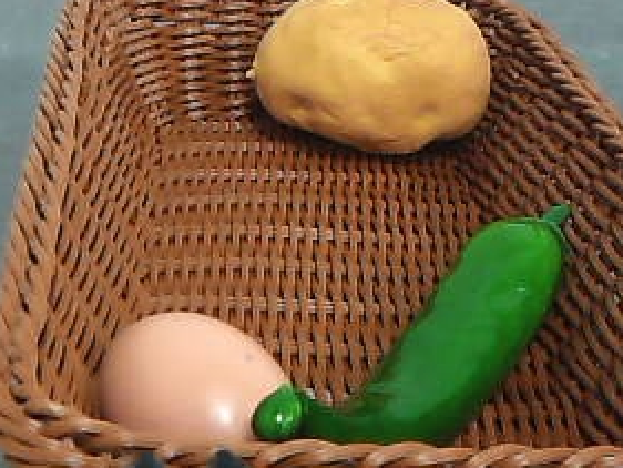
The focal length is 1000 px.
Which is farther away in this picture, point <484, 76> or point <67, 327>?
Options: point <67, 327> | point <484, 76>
point <484, 76>
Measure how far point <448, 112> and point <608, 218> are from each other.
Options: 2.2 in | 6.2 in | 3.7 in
3.7 in
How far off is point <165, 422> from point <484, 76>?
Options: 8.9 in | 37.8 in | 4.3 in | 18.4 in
8.9 in
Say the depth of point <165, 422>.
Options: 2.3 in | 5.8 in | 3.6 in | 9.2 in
9.2 in
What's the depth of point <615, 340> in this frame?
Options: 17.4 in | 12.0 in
12.0 in
